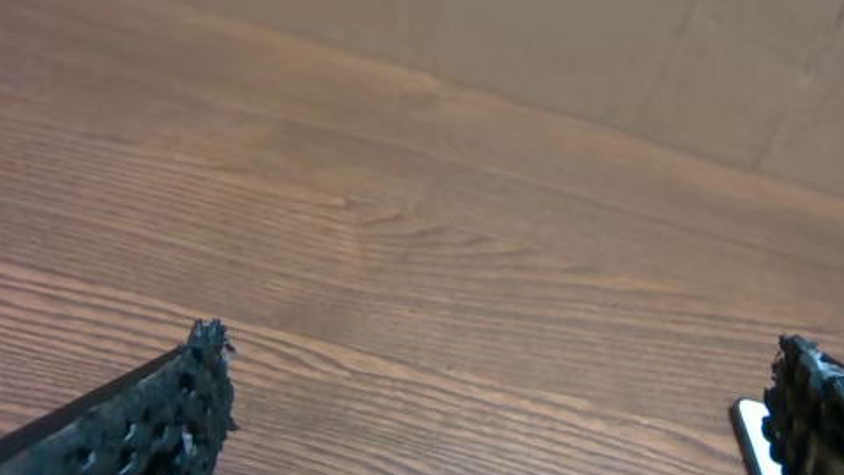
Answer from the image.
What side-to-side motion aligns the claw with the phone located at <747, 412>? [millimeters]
Estimate: 137 millimeters right.
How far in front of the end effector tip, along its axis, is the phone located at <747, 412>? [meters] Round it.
0.16 meters more.
